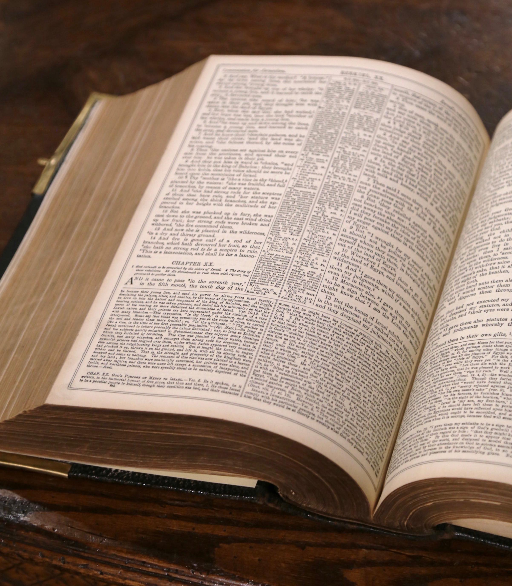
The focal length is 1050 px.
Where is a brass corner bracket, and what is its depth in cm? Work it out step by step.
Position in the image: (64, 146)
Edge pixels: (33, 194), (98, 92)
Size in pixels = √((98 - 33)² + (194 - 92)²) = 121 px
Physical size ≈ 8.0 cm
Distance = focal length · physical size / size in pixels = 1050 · 8.0 / 121 = 69.4 cm
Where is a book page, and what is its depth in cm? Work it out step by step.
Position in the image: (287, 256)
Edge pixels: (174, 411), (417, 74)
Size in pixels = √((417 - 174)² + (411 - 74)²) = 415 px
Physical size ≈ 24.0 cm
Distance = focal length · physical size / size in pixels = 1050 · 24.0 / 415 = 60.7 cm
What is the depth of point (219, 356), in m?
0.563
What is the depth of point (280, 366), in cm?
55.7
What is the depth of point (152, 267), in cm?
61.3
